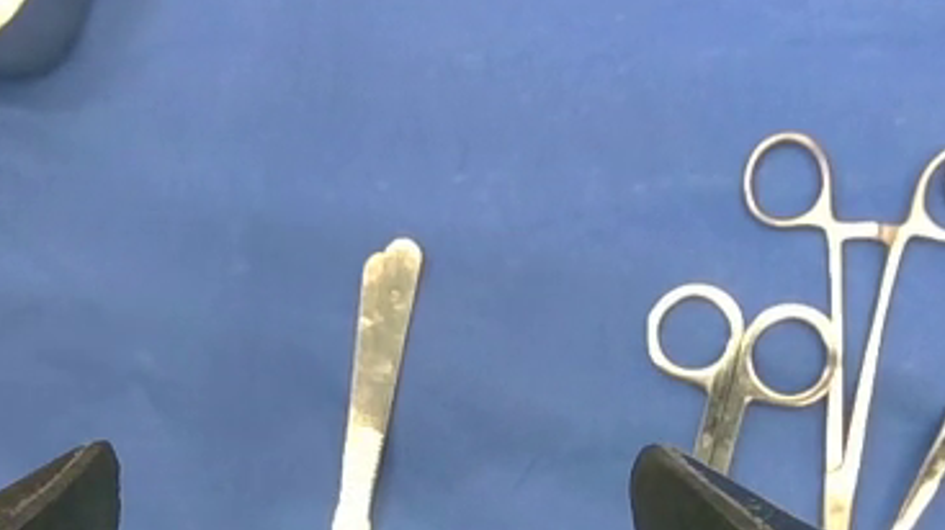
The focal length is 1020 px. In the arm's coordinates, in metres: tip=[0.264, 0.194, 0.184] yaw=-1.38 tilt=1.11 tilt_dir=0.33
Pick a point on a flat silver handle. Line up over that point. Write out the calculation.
Flat silver handle: pixel (369, 415)
Spot straight below the gripper: (525, 522)
Error right in the picture ≈ -0.047 m
Error up in the picture ≈ 0.033 m
Picture right, in the arm's axes = (cos(yaw), sin(yaw)) = (cos(-1.38), sin(-1.38)) = (0.190, -0.982)
Picture up, in the arm's axes = (-sin(yaw), cos(yaw)) = (0.982, 0.190)
Move = error right × picture right + error up × picture up = -0.047 × (0.190, -0.982) + 0.033 × (0.982, 0.190) = (0.023, 0.052) m
New position = tip + move = (0.264, 0.194) + (0.023, 0.052) = (0.287, 0.246) m
Length of the move = √(0.023² + 0.052²) = 0.057 m
Lined up already (within 0.02 m)? 0.057 ≥ 0.02, so no
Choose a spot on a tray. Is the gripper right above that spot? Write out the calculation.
Tray: pixel (70, 3)
Spot straight below the gripper: (525, 522)
Error right in the picture ≈ -0.153 m
Error up in the picture ≈ 0.183 m
Picture right, in the arm's axes = (cos(yaw), sin(yaw)) = (cos(-1.38), sin(-1.38)) = (0.190, -0.982)
Picture up, in the arm's axes = (-sin(yaw), cos(yaw)) = (0.982, 0.190)
Move = error right × picture right + error up × picture up = -0.153 × (0.190, -0.982) + 0.183 × (0.982, 0.190) = (0.151, 0.185) m
New position = tip + move = (0.264, 0.194) + (0.151, 0.185) = (0.415, 0.379) m
Length of the move = √(0.151² + 0.185²) = 0.239 m
Lined up (within 0.02 m)? 0.239 ≥ 0.02, so no
